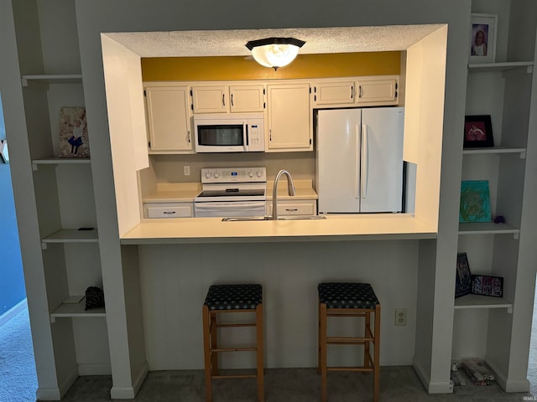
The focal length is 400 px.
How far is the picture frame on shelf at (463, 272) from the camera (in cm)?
238.7
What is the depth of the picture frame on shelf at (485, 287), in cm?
236.3
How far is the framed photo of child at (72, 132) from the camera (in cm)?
227.5
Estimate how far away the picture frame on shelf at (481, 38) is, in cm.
217.0
